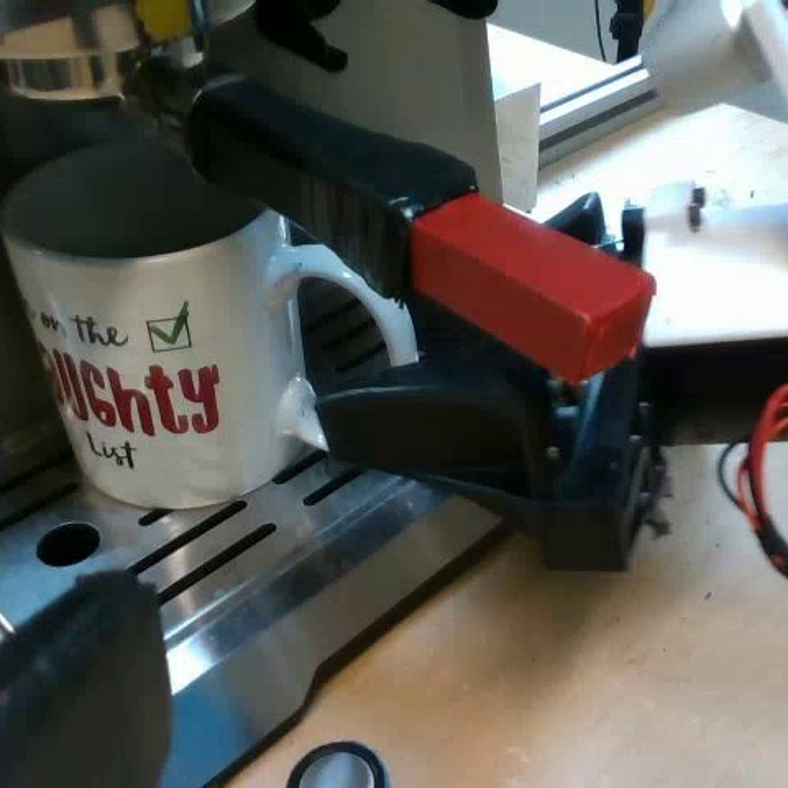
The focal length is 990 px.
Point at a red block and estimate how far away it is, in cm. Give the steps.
Pixel: (527, 288)
Edge pixels: (410, 237), (641, 343)
Apparent size = sqrt((641 - 410)**2 + (343 - 237)**2) = 254 px
Physical size ~ 4.9 cm
Depth = focal length * physical size / apparent size = 990 * 4.9 / 254 = 19.1 cm
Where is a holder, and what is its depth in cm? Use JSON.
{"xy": [339, 164], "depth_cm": 20.4}
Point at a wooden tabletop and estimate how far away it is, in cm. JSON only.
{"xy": [618, 673], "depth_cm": 34.5}
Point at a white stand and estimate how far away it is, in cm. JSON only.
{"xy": [749, 247], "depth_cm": 23.5}
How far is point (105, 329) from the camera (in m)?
0.28
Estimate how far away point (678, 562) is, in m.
0.38
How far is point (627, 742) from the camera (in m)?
0.33
